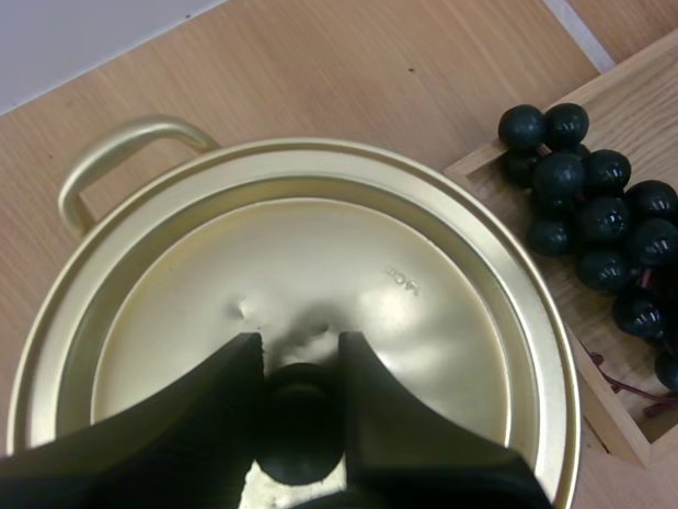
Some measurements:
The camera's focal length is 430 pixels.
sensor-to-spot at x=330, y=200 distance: 15 cm
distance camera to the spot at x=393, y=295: 14 cm
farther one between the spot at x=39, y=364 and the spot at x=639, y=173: the spot at x=639, y=173
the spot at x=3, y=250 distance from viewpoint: 21 cm
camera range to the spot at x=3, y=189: 21 cm
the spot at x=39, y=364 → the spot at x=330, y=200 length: 10 cm
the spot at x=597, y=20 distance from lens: 24 cm
